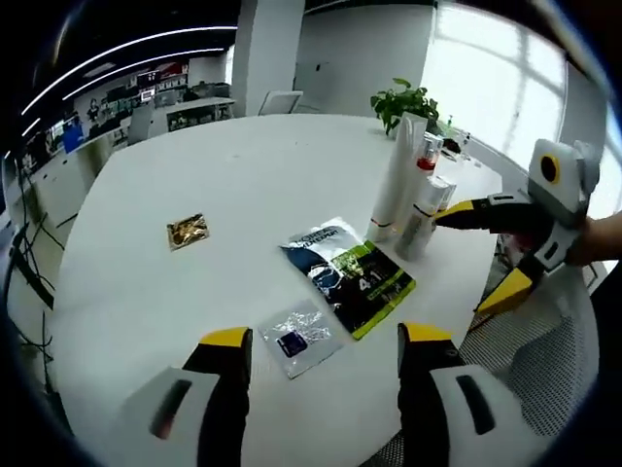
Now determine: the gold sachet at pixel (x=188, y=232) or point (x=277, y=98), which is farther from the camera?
point (x=277, y=98)
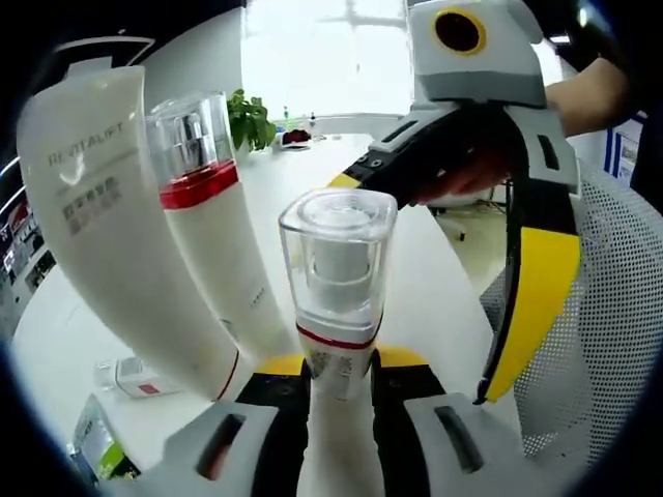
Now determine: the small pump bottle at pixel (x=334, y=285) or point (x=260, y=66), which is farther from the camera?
point (x=260, y=66)
